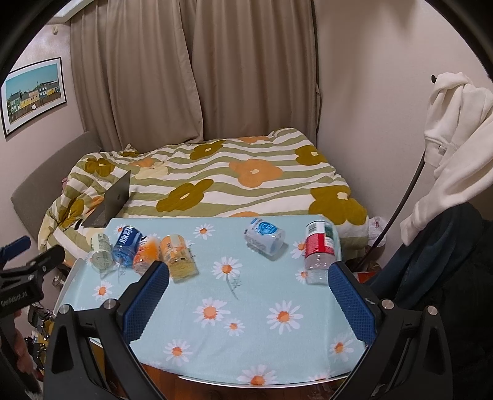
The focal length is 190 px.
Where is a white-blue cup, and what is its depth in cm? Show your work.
Pixel: (264, 236)
Edges: (247, 227), (281, 246)
Size in pixels = √((281 − 247)² + (246 − 227)²) = 39 px
True size ≈ 8.3 cm
Depth = focal length × true size ÷ size in pixels = 190 × 8.3 ÷ 39 = 40.4 cm
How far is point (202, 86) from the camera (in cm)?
124.4
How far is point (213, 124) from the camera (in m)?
1.50
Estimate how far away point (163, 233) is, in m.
0.48
